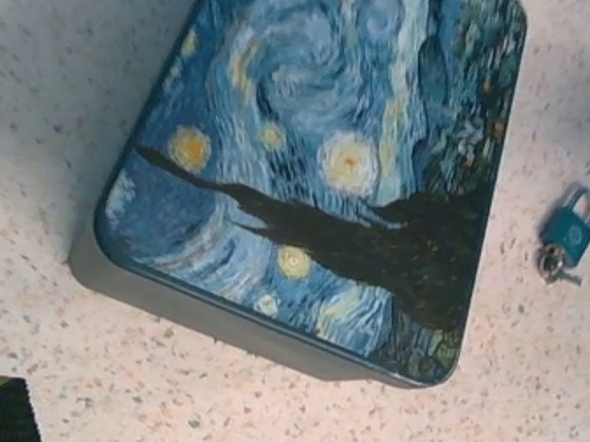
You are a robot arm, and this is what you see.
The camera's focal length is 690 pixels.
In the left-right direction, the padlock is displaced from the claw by 10 centimeters to the right.
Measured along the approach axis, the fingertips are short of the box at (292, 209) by 12 centimeters.
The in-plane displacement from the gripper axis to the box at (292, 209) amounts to 2 centimeters to the left and 4 centimeters down.
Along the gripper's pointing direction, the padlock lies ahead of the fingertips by 24 centimeters.
